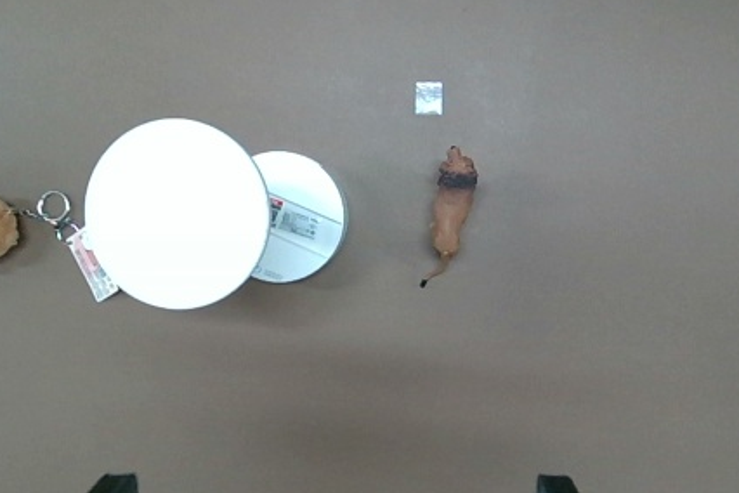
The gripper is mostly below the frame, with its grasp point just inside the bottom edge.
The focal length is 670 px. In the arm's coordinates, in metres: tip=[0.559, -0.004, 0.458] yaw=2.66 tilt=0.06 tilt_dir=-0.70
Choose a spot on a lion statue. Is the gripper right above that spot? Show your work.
Lion statue: at (450, 212)
Going straight down, the gripper lands at: (399, 265)
Offset right in the picture ~ 0.046 m
Offset up in the picture ~ 0.050 m
Picture right, in the arm's axes = (cos(yaw), sin(yaw)) = (cos(2.66), sin(2.66)) = (-0.886, 0.463)
Picture up, in the arm's axes = (-sin(yaw), cos(yaw)) = (-0.463, -0.886)
Move = offset right * picture right + offset up * picture up = 0.046 * (-0.886, 0.463) + 0.050 * (-0.463, -0.886) = (-0.064, -0.023) m
New position = tip + move = (0.559, -0.004) + (-0.064, -0.023) = (0.495, -0.027) m
Length of the move = sqrt((-0.064)**2 + (-0.023)**2) = 0.068 m
Lined up (within 0.02 m)? 0.068 >= 0.02, so no
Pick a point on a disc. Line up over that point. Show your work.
Disc: at (203, 216)
Going straight down, the gripper lands at: (399, 265)
Offset right in the picture ~ -0.112 m
Offset up in the picture ~ 0.058 m
Picture right, in the arm's axes = (cos(yaw), sin(yaw)) = (cos(2.66), sin(2.66)) = (-0.886, 0.463)
Picture up, in the arm's axes = (-sin(yaw), cos(yaw)) = (-0.463, -0.886)
Move = offset right * picture right + offset up * picture up = -0.112 * (-0.886, 0.463) + 0.058 * (-0.463, -0.886) = (0.072, -0.103) m
New position = tip + move = (0.559, -0.004) + (0.072, -0.103) = (0.631, -0.107) m
Length of the move = sqrt(0.072**2 + (-0.103)**2) = 0.126 m
Already lined up (within 0.02 m)? 0.126 >= 0.02, so no
